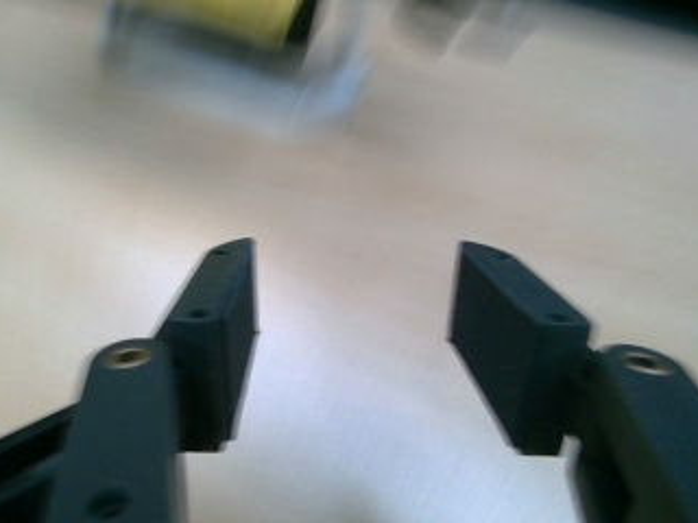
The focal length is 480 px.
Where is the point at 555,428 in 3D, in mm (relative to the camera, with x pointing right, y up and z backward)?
(33, -27, -78)

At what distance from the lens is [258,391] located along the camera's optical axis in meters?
0.155

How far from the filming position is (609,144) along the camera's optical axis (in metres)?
0.301

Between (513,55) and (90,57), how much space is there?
1.037 ft

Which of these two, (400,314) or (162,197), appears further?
(162,197)

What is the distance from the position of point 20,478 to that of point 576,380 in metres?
0.079

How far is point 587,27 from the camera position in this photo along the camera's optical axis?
47.7cm

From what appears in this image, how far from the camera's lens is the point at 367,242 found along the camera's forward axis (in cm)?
21.1

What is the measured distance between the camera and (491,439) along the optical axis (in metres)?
0.155

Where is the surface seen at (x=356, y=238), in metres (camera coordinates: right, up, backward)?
(0.003, 0.010, -0.212)

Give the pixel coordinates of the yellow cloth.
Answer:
(217, 20)

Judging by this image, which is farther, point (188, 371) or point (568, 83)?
point (568, 83)

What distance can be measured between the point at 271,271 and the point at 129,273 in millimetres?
56

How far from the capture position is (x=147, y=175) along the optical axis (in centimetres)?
22.4

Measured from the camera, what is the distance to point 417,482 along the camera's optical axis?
0.141m

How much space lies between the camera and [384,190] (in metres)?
0.240

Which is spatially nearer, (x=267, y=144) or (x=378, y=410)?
(x=378, y=410)
